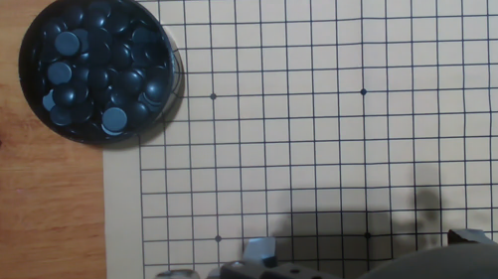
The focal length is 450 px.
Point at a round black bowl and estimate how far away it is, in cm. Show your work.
Pixel: (118, 57)
Opposite edges: (42, 11), (150, 124)
Apparent size = sqrt((150 - 42)^2 + (124 - 11)^2) = 156 px
True size: about 13.1 cm
Depth = focal length * true size / apparent size = 450 * 13.1 / 156 = 37.8 cm
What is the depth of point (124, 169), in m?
0.428
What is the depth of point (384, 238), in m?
0.428
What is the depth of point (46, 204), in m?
0.430
